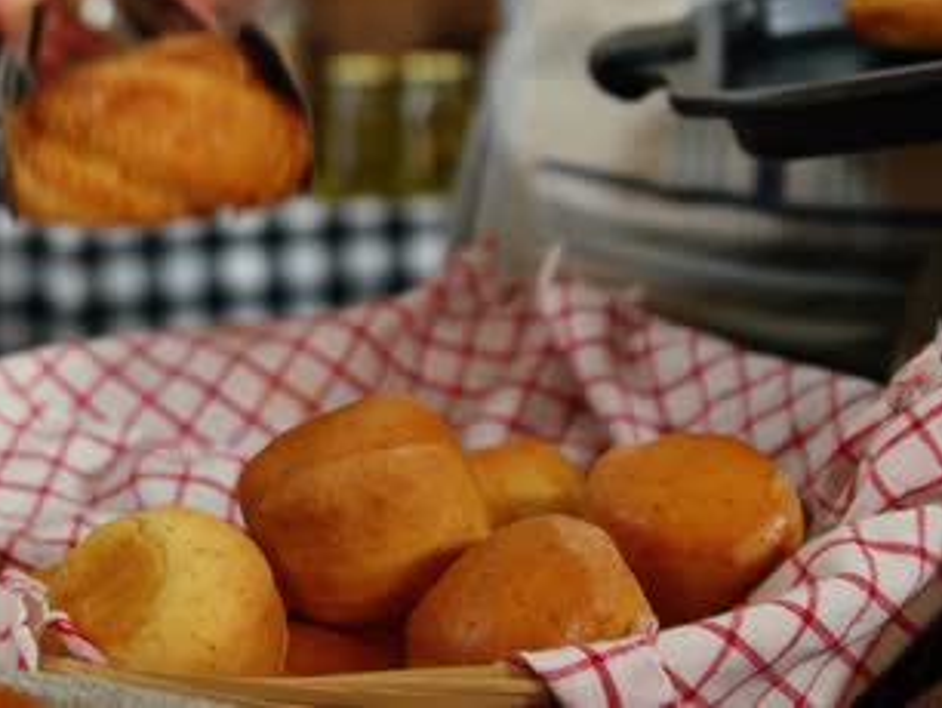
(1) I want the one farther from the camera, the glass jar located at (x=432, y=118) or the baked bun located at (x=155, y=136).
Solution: glass jar
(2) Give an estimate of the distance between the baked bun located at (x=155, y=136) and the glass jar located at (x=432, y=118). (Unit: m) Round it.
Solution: 0.94
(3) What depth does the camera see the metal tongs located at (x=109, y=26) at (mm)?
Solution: 927
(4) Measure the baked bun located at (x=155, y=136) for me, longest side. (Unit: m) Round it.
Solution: 0.10
